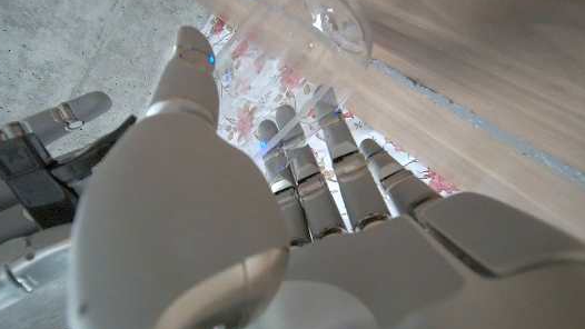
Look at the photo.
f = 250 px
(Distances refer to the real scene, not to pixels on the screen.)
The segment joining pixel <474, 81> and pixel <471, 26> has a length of 4 cm.
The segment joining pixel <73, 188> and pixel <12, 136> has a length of 4 cm.
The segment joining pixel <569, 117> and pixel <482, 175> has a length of 17 cm.
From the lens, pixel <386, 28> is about 17 cm away.
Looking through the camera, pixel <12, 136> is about 14 cm away.
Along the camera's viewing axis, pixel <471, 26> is 12 cm out.
